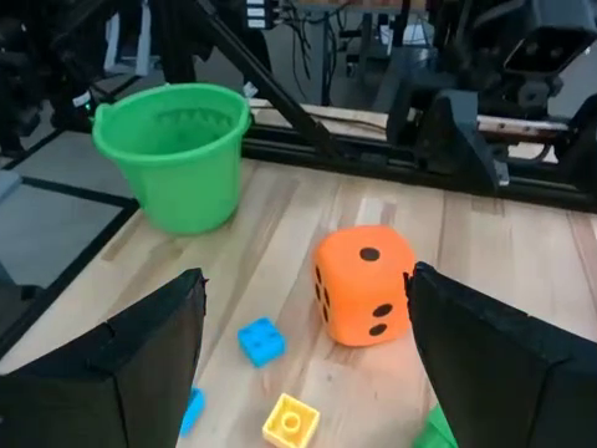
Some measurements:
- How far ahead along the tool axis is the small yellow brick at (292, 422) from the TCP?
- 0.133 metres
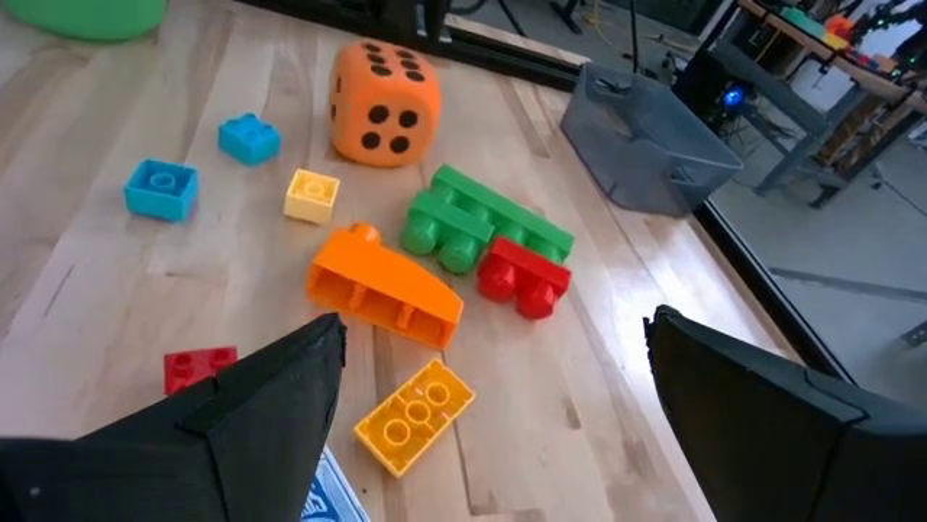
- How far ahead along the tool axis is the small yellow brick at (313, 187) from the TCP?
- 0.238 metres
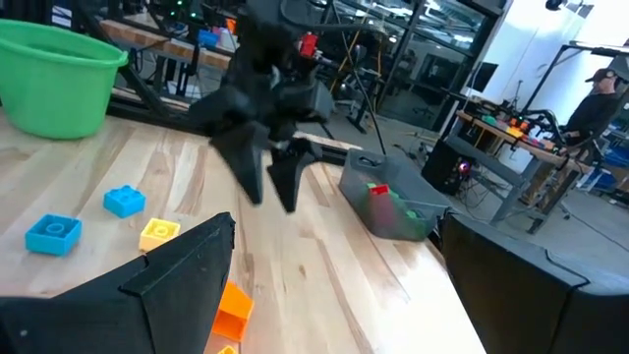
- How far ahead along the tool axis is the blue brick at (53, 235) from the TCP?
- 0.161 metres
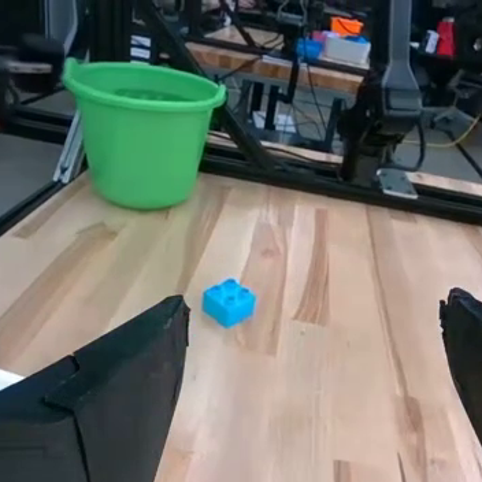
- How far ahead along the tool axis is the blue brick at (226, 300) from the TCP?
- 0.228 metres
